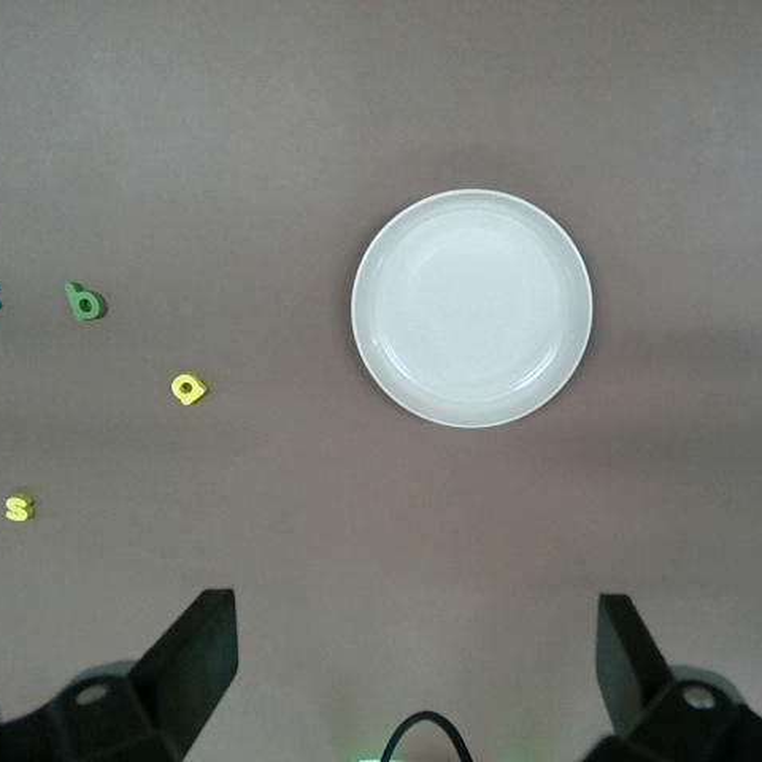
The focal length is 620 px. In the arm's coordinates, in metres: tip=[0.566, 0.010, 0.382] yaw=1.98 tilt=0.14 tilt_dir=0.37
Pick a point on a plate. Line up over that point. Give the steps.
Plate: at (470, 286)
Spot straight below the gripper: (447, 340)
Offset right in the image: about 0.020 m
Offset up in the image: about 0.046 m
Image right, in the arm's axes = (cos(yaw), sin(yaw)) = (cos(1.98), sin(1.98)) = (-0.398, 0.917)
Image up, in the arm's axes = (-sin(yaw), cos(yaw)) = (-0.917, -0.398)
Move = offset right * image right + offset up * image up = 0.020 * (-0.398, 0.917) + 0.046 * (-0.917, -0.398) = (-0.050, 0.000) m
New position = tip + move = (0.566, 0.010) + (-0.050, 0.000) = (0.516, 0.010) m
Length of the move = sqrt((-0.050)^2 + 0.000^2) = 0.050 m
Lined up to begin with (within 0.02 m)? 0.050 >= 0.02, so no
